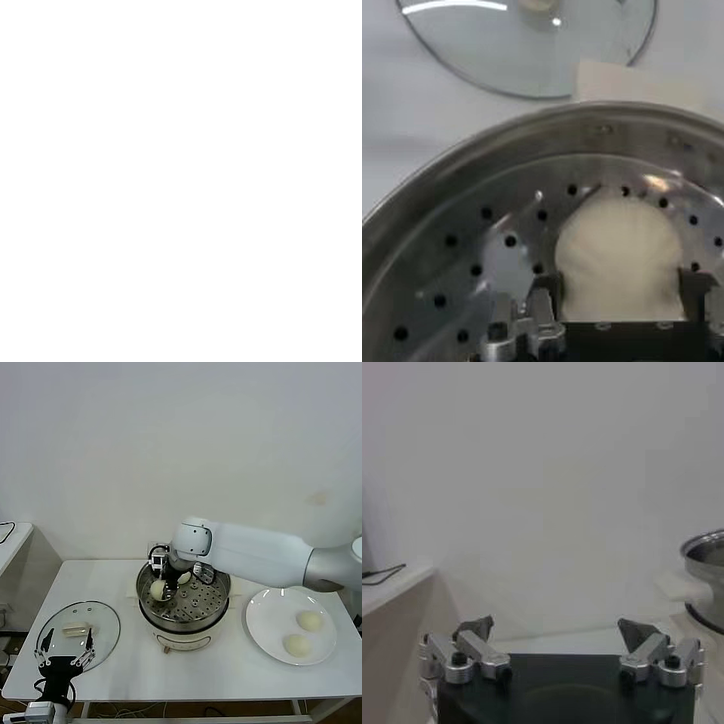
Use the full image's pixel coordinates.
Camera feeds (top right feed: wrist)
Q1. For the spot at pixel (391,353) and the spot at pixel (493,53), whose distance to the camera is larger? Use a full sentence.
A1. Checking the spot at pixel (391,353) against the spot at pixel (493,53), the farther from the camera turns out to be the spot at pixel (493,53).

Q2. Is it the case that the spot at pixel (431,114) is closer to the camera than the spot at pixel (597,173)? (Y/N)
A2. N.

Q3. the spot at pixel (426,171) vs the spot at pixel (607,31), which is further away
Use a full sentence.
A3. Between the spot at pixel (426,171) and the spot at pixel (607,31), the greater distance from the camera belongs to the spot at pixel (607,31).

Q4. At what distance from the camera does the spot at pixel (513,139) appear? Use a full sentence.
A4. By my estimate, the spot at pixel (513,139) is 10.3 in from the camera.

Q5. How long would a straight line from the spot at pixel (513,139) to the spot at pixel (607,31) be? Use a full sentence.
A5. The straight-line distance between the spot at pixel (513,139) and the spot at pixel (607,31) is 10.2 in.

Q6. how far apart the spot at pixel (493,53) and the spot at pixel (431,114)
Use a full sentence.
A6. The direct distance between the spot at pixel (493,53) and the spot at pixel (431,114) works out to 3.4 in.

